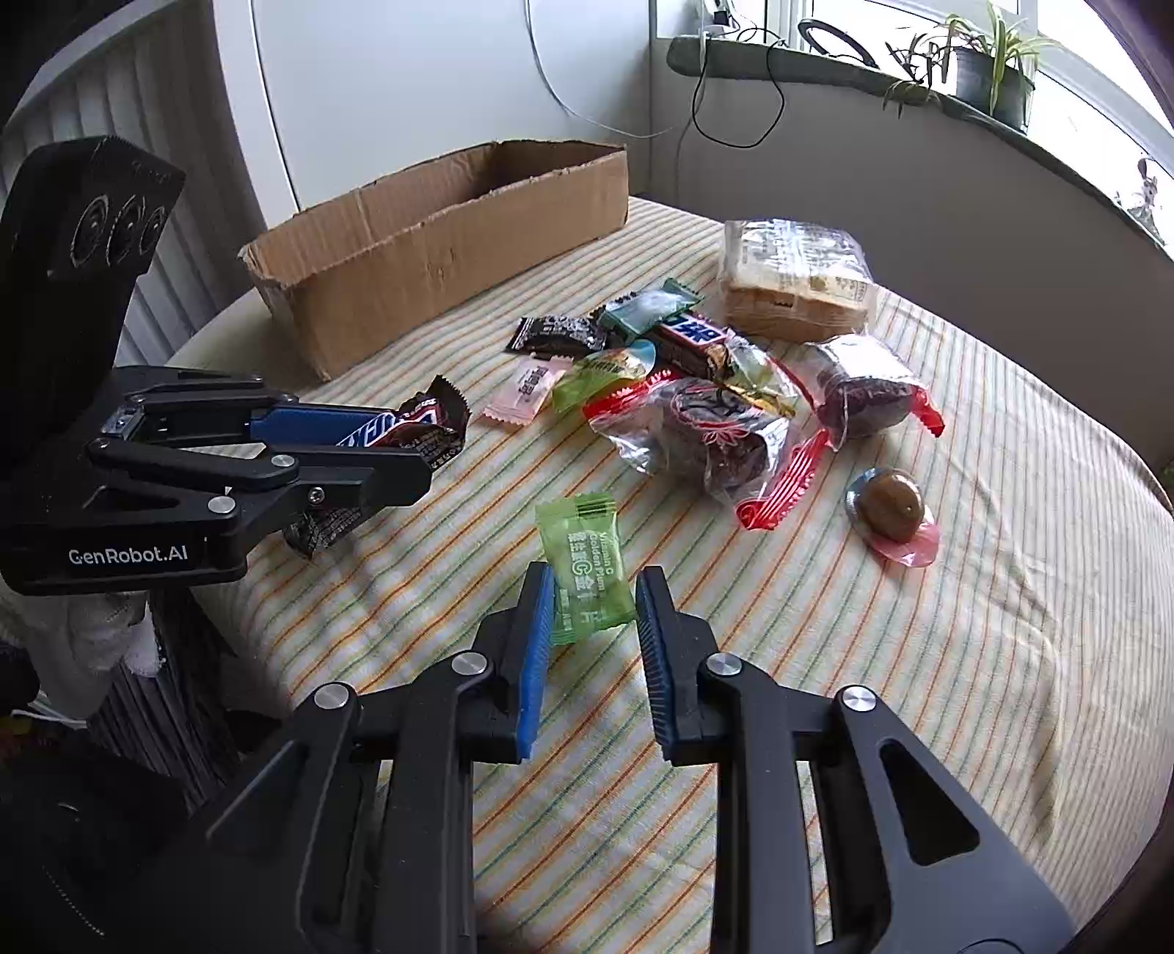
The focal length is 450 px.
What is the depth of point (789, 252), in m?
0.22
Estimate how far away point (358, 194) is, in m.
0.29
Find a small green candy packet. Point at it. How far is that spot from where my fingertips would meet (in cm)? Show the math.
Where the fingertips would meet: pixel (593, 588), depth ≈ 12.9 cm
Small green candy packet: pixel (588, 566), depth ≈ 13.3 cm
Forward = object depth - fingertip depth = 13.3 - 12.9 = 0.4 cm
Right of the fingertips ≈ -0.1 cm
Down from the fingertips ≈ -0.6 cm
Distance = √(forward² + right² + down²) = √(0.4² + (-0.1)² + (-0.6)²) = 0.7 cm
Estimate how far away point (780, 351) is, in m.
0.22
